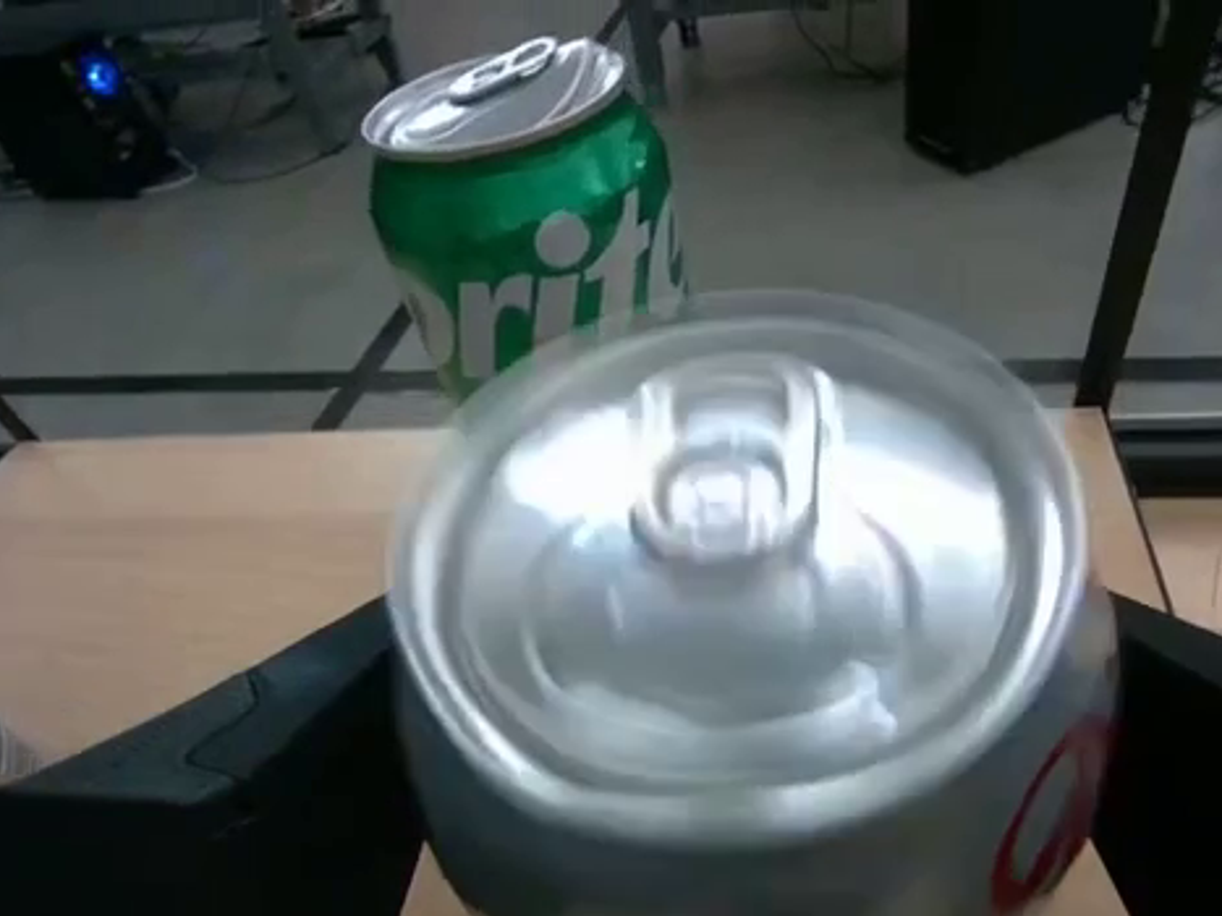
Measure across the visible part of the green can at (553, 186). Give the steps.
Actual size ≈ 6.2 cm
Edges: (388, 261), (660, 139)
Apparent size = √((660 - 388)² + (261 - 139)²) = 298 px
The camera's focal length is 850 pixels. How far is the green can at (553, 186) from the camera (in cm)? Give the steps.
Depth = focal length · actual size / apparent size = 850 · 6.2 / 298 = 17.7 cm
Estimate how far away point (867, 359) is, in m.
0.09
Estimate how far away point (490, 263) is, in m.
0.17
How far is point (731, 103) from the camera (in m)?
2.59
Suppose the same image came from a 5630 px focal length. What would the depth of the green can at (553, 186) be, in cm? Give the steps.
Depth = focal length · actual size / apparent size = 5630 · 6.2 / 298 = 117.1 cm
